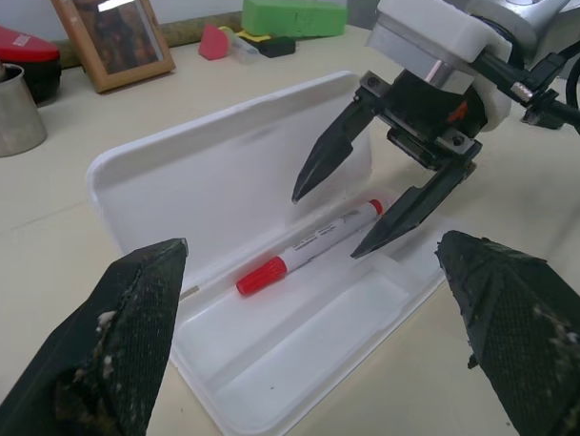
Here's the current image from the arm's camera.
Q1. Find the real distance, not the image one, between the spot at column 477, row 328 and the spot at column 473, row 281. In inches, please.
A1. 0.4 inches

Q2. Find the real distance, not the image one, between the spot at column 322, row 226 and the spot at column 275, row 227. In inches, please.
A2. 1.6 inches

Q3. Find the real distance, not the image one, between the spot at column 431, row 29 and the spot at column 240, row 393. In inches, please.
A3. 7.8 inches

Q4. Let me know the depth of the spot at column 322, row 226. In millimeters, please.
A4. 295 millimeters

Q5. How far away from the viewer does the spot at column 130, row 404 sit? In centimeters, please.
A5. 6.3 centimeters

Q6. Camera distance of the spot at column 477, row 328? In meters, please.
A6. 0.084 meters

